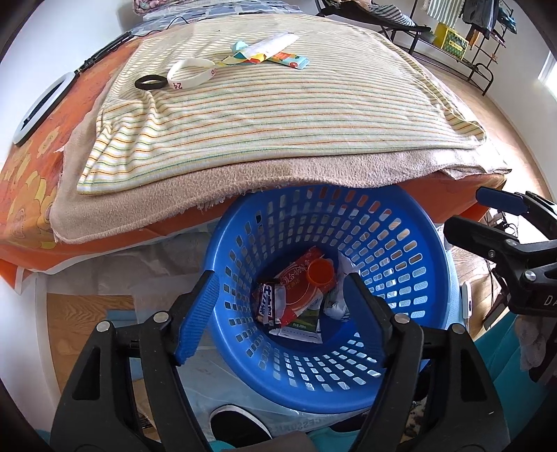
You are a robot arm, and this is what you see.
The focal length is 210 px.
Operator: What's the distance to the point at <250, 95> from the camera position? Answer in mm. A rough figure will do. Format: JSON
Robot: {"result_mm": 178}
Operator: If I drew a straight line from the point at <228, 140> to the point at <433, 123>, how long would it be? Answer in mm. A rough figure will do. Format: JSON
Robot: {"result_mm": 245}
Operator: What's nearer the camera in this picture, the point at <204, 396> or the point at <228, 140>? Format: JSON
Robot: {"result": "point at <228, 140>"}
Operator: For the point at <137, 322> and the point at <433, 123>, whose distance to the camera is larger? Format: JSON
Robot: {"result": "point at <137, 322>"}
Operator: distance camera the point at <349, 210>
Answer in mm. A rough figure will do. Format: JSON
Robot: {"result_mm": 283}
